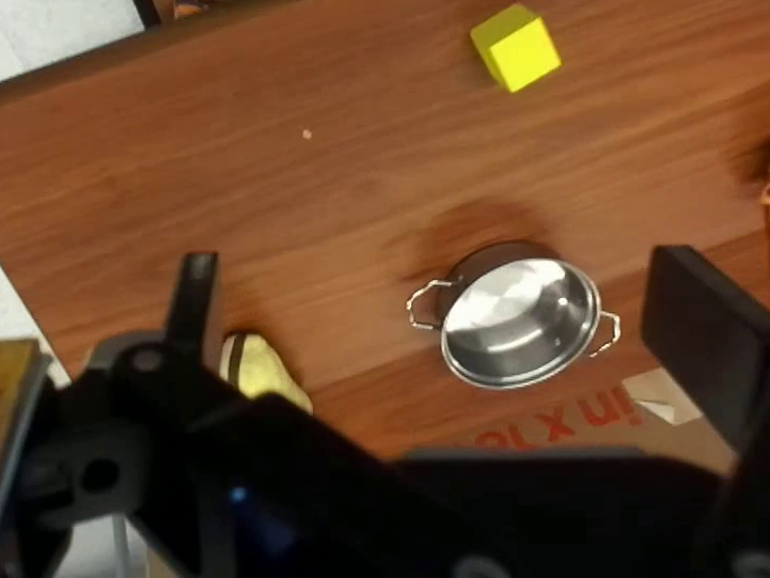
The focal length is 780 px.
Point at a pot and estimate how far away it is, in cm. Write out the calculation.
Position in the image: (516, 303)
Opposite edges: (447, 362), (584, 273)
Size in the image = √((584 - 447)² + (362 - 273)²) = 163 px
Real size ≈ 10.0 cm
Distance = focal length · real size / size in the image = 780 · 10.0 / 163 = 47.9 cm
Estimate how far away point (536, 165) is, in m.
0.466
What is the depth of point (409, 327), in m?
0.516
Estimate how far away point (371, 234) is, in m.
0.474
